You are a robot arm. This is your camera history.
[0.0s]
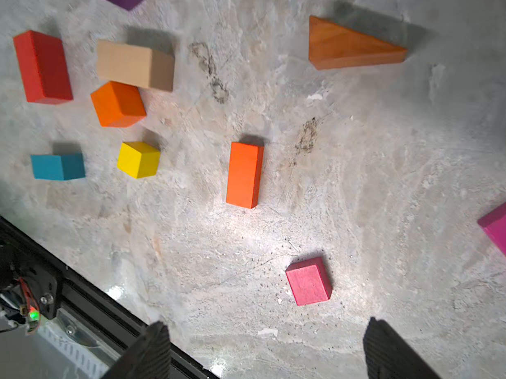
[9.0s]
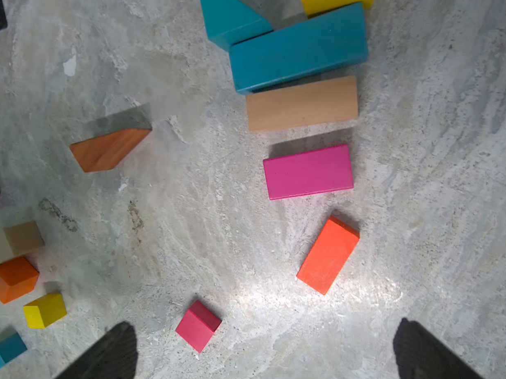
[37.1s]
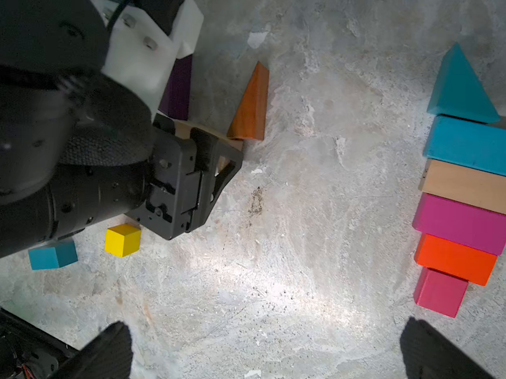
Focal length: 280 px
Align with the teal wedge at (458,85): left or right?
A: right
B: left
A
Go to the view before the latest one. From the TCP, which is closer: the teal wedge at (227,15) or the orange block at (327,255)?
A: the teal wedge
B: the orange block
B
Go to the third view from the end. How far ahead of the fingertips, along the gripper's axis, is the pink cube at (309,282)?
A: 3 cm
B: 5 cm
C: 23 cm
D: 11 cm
D
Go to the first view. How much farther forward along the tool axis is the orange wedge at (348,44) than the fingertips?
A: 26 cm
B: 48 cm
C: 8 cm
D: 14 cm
D
